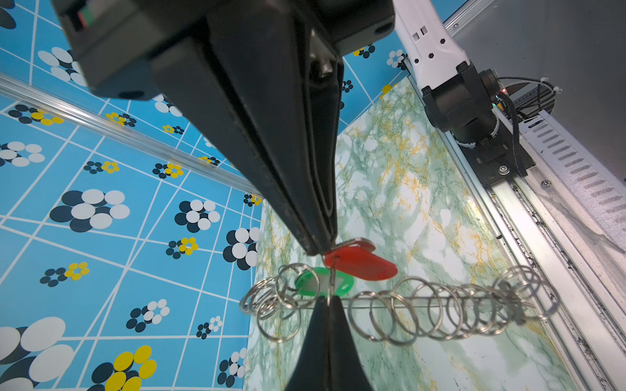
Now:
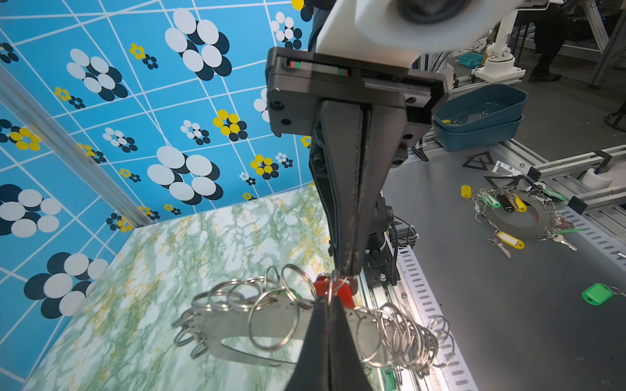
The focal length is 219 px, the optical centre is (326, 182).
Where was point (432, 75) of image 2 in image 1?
moved
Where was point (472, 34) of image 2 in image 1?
moved
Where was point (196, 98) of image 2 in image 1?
hidden
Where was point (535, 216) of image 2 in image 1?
out of view
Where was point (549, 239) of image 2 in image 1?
out of view
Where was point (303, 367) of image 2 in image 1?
on the gripper
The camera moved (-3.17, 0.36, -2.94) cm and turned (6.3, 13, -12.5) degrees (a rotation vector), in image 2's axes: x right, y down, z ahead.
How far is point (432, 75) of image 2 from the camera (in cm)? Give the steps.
Same point in image 1: it moved, so can't triangulate
Estimated depth: about 10.7 cm
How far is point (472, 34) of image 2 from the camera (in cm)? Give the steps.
Same point in image 1: it moved, so can't triangulate
Estimated depth: about 6.8 cm
